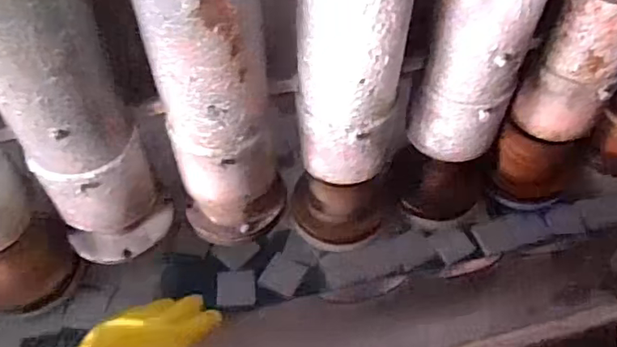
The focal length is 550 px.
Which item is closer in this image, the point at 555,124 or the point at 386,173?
the point at 555,124

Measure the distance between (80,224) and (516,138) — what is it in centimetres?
53.6

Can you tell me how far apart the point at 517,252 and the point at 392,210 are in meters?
0.177

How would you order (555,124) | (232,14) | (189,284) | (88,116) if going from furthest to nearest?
(189,284) → (555,124) → (88,116) → (232,14)

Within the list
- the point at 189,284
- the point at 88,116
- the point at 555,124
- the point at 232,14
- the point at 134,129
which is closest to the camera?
the point at 232,14

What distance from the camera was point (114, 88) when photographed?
46.9 cm

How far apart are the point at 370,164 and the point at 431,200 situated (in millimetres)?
163

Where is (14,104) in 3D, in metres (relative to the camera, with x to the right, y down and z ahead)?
(-0.220, -0.052, 0.413)

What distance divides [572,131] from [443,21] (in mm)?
225

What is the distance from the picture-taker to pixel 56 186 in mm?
495

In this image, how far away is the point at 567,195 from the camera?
74.0cm

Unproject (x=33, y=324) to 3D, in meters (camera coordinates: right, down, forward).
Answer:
(-0.315, 0.173, 0.633)

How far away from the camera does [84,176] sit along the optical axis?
0.492 metres

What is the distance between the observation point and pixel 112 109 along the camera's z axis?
18.73 inches

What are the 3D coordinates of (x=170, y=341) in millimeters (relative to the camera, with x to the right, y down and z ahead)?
(-120, 147, 481)

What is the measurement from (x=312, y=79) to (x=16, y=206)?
0.322 m

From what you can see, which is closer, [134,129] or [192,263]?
[134,129]

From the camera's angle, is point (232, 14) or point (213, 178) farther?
point (213, 178)

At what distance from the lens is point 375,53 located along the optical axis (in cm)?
46.4

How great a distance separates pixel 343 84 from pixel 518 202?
36.7 cm

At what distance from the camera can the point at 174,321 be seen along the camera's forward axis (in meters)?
0.512

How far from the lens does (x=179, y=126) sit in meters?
0.494

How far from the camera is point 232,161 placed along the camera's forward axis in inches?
20.54
